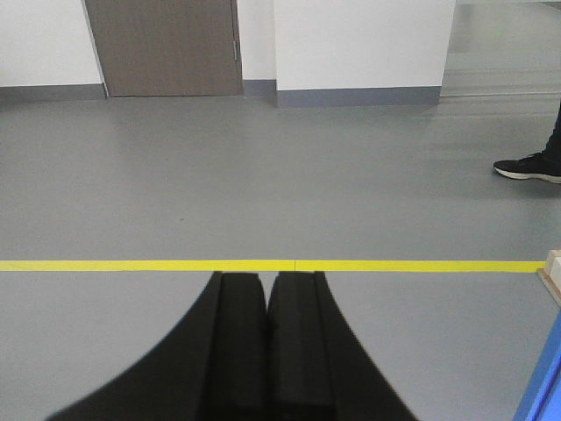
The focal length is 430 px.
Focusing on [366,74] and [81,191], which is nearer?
[81,191]

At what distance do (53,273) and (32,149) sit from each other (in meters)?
1.124

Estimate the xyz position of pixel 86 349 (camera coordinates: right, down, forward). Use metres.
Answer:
(-0.494, 0.429, 1.184)

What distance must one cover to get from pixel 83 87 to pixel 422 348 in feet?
8.683

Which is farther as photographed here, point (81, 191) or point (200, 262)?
point (81, 191)

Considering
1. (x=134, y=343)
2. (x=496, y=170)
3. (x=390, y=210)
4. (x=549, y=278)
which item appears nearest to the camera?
(x=134, y=343)

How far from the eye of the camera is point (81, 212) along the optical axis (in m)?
1.771

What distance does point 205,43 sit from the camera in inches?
107.27

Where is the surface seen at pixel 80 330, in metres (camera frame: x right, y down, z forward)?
(-0.536, 0.396, 1.244)

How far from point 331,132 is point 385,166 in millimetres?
434

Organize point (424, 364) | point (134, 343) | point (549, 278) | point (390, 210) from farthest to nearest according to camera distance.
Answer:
point (390, 210), point (549, 278), point (134, 343), point (424, 364)

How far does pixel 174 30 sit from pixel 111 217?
4.808 ft

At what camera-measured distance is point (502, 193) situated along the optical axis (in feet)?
5.674

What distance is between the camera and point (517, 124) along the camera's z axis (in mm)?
2259

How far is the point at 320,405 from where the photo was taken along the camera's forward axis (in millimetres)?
81

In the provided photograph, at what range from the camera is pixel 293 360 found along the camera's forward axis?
93 millimetres

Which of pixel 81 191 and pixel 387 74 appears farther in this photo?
pixel 387 74

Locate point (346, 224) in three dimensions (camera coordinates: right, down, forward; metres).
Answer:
(0.287, 0.123, 1.607)

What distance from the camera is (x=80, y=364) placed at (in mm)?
1145

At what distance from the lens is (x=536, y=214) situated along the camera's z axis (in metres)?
1.603

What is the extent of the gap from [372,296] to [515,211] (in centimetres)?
72.7

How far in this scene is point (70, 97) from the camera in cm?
294.9

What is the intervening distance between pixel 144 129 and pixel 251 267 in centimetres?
141.2
